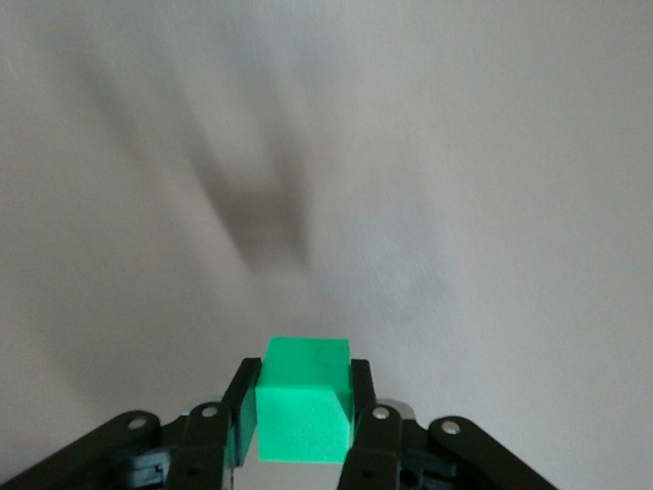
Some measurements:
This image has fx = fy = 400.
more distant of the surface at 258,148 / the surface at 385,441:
the surface at 258,148
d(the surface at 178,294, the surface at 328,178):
10.9cm
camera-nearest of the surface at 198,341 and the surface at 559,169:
the surface at 559,169
